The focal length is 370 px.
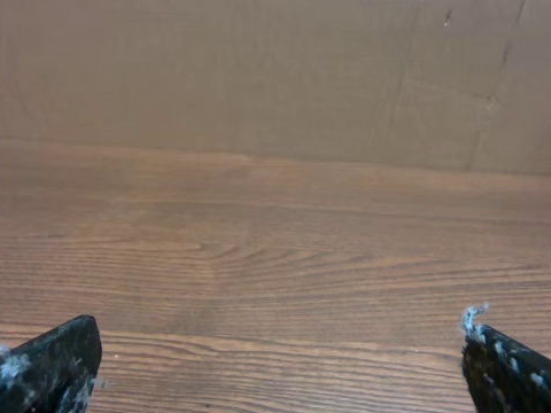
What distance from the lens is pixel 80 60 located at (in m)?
0.566

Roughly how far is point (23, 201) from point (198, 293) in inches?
11.03

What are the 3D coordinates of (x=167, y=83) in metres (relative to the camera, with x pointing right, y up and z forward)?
(-0.166, 0.189, 0.576)

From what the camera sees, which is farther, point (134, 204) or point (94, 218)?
point (134, 204)

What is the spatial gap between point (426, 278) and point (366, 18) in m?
0.368

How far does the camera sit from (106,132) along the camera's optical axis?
24.43 inches

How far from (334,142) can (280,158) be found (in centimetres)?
9.2

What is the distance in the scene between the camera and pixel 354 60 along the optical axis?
547 millimetres

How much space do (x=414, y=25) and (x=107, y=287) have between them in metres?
0.513

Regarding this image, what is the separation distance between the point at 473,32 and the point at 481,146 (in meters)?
0.178

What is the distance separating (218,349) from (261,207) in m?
0.221

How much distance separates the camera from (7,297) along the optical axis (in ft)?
1.070

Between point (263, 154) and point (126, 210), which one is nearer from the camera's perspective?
point (126, 210)

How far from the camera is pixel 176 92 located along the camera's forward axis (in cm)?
58.3

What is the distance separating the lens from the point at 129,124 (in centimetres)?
61.2

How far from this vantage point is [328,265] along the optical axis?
0.383 metres

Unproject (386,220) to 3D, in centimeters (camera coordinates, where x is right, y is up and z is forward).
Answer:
(13.9, -1.8, 46.3)

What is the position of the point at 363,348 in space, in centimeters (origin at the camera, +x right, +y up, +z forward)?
(7.0, -11.3, 29.5)

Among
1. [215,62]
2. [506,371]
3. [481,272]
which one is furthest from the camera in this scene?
[215,62]

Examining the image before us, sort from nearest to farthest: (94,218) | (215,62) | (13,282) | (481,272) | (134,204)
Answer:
(13,282) < (481,272) < (94,218) < (134,204) < (215,62)

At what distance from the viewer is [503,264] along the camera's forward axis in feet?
1.302

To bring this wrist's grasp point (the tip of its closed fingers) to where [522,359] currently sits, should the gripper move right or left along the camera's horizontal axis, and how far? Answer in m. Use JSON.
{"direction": "right", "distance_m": 0.047}

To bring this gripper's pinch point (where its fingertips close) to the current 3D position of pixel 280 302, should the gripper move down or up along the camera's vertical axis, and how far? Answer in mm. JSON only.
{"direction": "down", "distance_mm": 52}

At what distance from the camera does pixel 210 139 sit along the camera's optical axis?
2.023 ft

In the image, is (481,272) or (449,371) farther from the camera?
(481,272)

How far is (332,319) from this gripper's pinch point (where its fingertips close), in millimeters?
238

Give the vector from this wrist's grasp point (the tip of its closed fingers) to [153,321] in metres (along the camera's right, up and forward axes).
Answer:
(-0.103, -0.061, 0.215)
